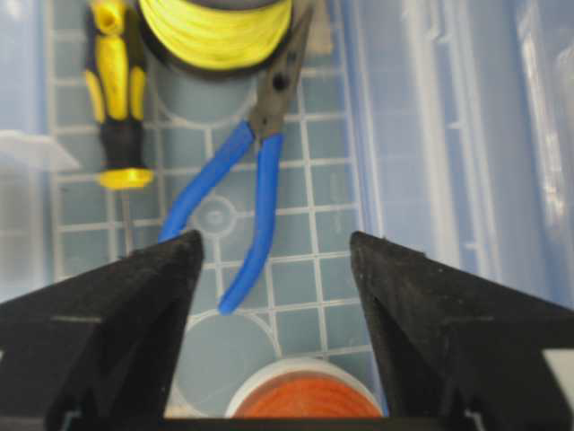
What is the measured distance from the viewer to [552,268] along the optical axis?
312 millimetres

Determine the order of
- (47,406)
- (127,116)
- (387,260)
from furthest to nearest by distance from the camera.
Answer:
(127,116) → (387,260) → (47,406)

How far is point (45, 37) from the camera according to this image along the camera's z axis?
1.020ft

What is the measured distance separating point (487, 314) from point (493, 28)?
0.28m

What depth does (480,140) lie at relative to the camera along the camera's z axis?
1.046ft

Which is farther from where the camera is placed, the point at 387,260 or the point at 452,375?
the point at 387,260

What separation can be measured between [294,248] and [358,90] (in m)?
0.09

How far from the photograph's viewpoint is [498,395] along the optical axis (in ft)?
0.26

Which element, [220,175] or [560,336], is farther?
[220,175]

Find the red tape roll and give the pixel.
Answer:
[300,405]

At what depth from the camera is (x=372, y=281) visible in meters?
0.13

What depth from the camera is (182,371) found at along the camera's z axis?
0.979 feet

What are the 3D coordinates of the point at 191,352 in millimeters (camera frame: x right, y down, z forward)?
(-47, 66, 299)

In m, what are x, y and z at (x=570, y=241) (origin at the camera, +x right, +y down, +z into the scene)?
(0.154, 0.010, 0.313)

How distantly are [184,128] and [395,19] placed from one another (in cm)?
13.1

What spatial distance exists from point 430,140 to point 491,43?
0.210 feet

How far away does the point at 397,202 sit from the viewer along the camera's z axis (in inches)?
12.42

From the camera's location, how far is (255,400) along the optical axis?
276mm
